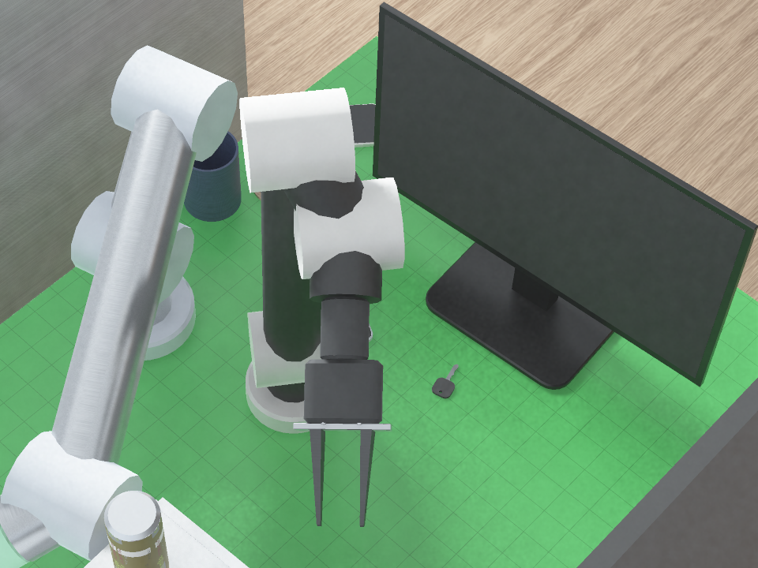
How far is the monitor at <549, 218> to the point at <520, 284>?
0.2 m
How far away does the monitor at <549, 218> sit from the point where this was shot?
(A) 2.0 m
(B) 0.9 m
(A) 2.0 m
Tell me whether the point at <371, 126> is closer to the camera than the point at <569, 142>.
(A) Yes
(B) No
(B) No
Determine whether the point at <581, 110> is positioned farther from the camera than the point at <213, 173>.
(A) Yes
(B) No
(A) Yes
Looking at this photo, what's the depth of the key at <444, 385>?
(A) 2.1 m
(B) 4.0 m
(A) 2.1 m
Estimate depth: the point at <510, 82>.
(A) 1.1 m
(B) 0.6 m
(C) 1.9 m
(C) 1.9 m
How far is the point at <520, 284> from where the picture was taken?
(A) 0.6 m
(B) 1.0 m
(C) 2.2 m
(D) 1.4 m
(C) 2.2 m
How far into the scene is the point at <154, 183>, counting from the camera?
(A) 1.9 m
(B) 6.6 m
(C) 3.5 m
(A) 1.9 m
